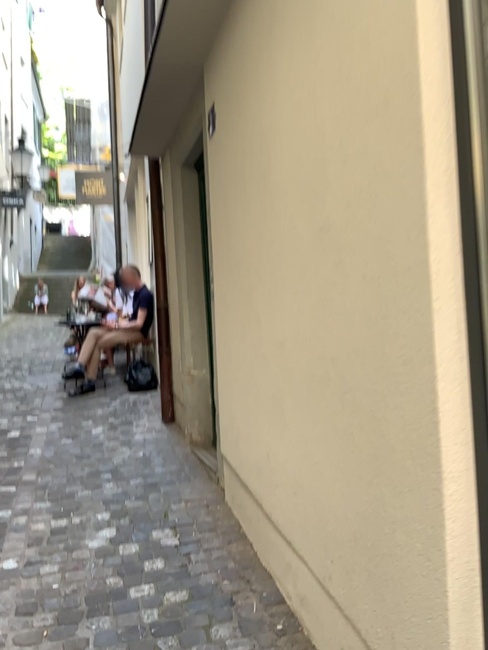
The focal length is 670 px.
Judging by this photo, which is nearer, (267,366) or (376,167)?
(376,167)

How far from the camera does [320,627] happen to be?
2.18 metres

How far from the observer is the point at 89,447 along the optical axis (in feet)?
15.8

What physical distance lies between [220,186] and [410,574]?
2303 millimetres

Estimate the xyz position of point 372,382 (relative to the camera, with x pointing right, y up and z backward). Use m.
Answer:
(0.33, -0.14, -1.69)

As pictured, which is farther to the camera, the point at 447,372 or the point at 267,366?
the point at 267,366

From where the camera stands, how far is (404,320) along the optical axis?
4.94 ft

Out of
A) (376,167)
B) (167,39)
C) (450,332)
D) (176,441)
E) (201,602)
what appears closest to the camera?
(450,332)

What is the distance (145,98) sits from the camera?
427cm

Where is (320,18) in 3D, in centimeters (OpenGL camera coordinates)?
(22, 91, -194)

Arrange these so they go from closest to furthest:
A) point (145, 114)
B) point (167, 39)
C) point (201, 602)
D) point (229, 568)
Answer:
point (201, 602), point (229, 568), point (167, 39), point (145, 114)

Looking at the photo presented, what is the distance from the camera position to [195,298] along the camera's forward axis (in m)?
4.78

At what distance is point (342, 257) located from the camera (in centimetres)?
186

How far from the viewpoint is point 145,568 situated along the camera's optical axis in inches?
113

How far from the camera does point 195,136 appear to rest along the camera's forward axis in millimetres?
4383

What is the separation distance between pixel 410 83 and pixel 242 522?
232 cm

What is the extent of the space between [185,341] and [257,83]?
260 cm

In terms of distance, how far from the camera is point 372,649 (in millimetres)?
1776

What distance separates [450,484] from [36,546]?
235 centimetres

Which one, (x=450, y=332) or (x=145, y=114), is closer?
(x=450, y=332)

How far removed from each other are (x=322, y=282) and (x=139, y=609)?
57.3 inches

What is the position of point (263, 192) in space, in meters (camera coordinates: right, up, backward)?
(0.08, 0.52, -2.62)

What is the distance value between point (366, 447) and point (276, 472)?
3.09ft
